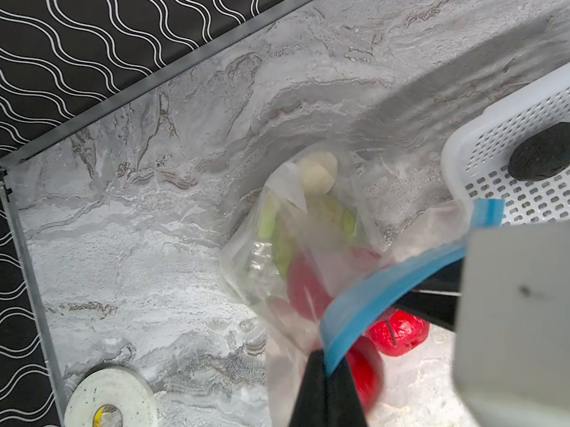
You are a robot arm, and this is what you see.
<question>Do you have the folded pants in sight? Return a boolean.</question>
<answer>false</answer>
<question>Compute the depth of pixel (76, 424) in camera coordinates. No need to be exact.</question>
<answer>44 cm</answer>
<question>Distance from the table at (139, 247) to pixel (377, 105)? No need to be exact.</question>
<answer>37 cm</answer>
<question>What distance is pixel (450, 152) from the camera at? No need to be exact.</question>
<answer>26 cm</answer>
